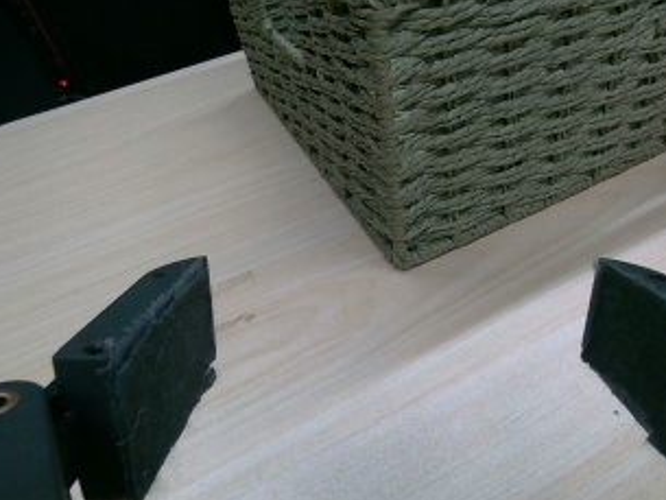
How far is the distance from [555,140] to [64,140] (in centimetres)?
37.0

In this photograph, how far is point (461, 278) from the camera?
21.5cm

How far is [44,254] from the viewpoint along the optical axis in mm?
286

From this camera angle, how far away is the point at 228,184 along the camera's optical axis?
1.002ft

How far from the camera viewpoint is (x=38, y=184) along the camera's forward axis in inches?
13.78

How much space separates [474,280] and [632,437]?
3.37 inches

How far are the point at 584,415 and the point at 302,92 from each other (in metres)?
0.209

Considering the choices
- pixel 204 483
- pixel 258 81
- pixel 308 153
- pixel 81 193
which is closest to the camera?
pixel 204 483

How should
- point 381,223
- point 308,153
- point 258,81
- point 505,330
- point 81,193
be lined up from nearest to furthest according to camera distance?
point 505,330, point 381,223, point 308,153, point 81,193, point 258,81

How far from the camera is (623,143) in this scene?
23.3 centimetres

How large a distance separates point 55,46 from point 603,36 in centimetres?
132.6

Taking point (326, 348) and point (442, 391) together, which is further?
point (326, 348)

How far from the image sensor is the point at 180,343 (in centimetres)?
8.4

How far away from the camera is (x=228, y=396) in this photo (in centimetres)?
19.3

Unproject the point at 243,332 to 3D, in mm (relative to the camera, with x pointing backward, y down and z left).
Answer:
(-216, 37, 40)

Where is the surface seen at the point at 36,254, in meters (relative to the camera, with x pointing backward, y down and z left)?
(-0.287, 0.003, 0.174)

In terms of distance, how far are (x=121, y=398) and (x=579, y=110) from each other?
219 millimetres

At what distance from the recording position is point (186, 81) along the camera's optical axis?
1.445ft

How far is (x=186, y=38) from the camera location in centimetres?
126.7

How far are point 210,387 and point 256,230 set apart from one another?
98mm

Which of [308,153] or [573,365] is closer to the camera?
[573,365]

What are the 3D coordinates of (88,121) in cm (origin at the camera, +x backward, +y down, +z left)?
(-41.5, -11.0, 20.8)

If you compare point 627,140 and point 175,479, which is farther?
point 627,140
